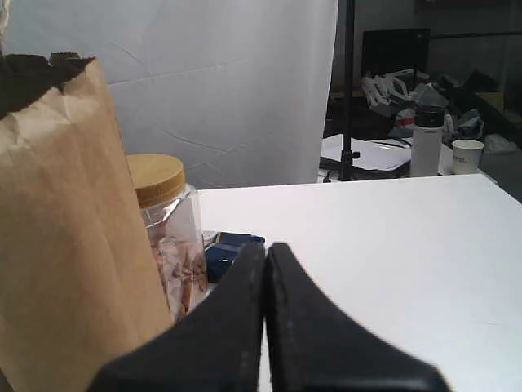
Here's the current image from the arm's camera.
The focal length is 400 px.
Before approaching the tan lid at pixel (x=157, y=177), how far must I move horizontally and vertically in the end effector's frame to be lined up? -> 0.088 meters to the left and 0.046 meters down
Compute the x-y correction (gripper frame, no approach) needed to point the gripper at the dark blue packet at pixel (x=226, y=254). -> 0.037 meters to the left and 0.170 meters down
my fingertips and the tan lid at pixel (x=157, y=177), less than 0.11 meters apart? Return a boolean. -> false
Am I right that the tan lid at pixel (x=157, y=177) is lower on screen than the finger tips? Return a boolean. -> false
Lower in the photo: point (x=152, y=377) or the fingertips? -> point (x=152, y=377)
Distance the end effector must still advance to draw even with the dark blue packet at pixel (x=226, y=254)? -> 0.307 meters
